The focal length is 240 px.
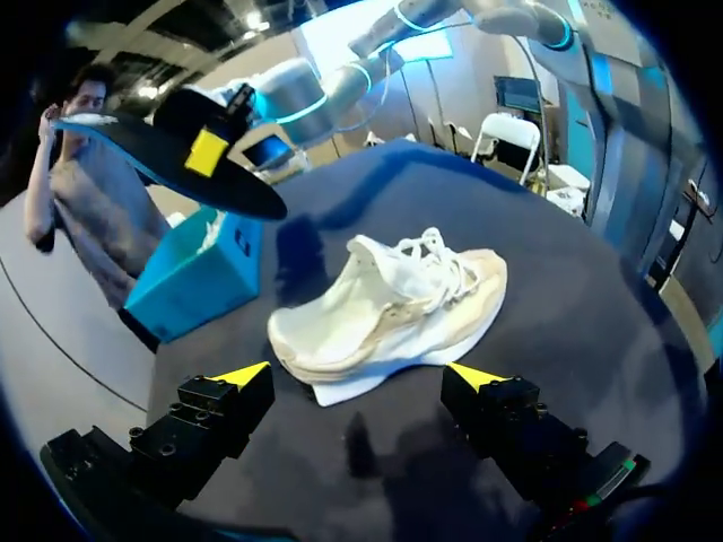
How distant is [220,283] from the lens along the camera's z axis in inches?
15.11

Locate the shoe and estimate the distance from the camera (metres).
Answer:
[390,306], 0.185 metres

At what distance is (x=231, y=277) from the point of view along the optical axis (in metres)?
0.384

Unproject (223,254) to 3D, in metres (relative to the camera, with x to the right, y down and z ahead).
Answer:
(-0.228, -0.037, 0.353)

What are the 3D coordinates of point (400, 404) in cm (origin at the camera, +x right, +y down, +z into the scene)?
(4.5, 14.0, 23.2)

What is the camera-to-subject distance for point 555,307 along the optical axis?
0.240 m

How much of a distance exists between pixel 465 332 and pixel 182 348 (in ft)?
1.715

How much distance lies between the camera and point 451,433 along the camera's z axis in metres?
0.192

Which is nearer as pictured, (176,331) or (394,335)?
(394,335)

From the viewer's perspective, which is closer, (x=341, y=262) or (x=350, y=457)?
(x=350, y=457)

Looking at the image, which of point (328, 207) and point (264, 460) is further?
point (328, 207)

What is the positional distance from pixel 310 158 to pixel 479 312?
2.318 metres

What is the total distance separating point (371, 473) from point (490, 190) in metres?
0.568

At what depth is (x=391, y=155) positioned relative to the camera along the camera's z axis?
0.782 meters

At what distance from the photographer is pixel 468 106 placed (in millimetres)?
1782

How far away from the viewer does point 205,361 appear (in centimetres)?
34.9

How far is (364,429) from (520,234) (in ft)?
1.277

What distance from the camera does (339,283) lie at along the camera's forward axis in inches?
9.92
